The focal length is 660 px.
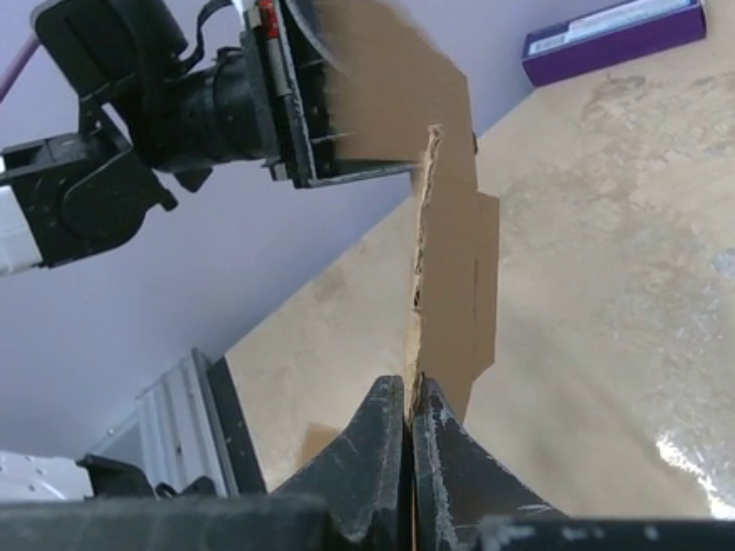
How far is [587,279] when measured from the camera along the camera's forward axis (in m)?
0.538

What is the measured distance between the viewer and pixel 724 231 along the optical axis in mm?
490

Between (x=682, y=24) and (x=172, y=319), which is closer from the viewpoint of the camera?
(x=682, y=24)

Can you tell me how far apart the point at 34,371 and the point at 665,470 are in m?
0.651

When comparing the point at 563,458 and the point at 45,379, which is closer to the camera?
the point at 563,458

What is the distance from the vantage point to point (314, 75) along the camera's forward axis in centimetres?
34.7

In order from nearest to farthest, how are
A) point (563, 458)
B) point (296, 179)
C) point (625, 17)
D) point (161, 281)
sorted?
point (296, 179) < point (563, 458) < point (625, 17) < point (161, 281)

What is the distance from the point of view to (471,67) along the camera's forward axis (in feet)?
2.428

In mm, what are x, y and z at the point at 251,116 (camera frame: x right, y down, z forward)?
(-62, -86, 365)

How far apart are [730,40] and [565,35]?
0.165 m

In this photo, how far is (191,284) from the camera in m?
0.751

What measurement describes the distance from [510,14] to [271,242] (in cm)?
36.7

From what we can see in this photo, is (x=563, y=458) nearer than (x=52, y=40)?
No

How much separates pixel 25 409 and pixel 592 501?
634mm

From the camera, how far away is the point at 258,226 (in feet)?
2.440

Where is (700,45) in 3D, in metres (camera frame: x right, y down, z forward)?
(0.327, -0.226, 0.631)

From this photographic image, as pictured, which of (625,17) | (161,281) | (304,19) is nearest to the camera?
(304,19)

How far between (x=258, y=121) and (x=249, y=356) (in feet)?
1.427

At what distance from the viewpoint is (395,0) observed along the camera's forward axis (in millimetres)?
677

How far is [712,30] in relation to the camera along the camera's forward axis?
63.5cm

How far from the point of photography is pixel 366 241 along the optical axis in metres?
0.753

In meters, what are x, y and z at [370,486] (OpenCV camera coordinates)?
(0.000, 0.027, 0.083)

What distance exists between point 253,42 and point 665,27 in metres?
0.479
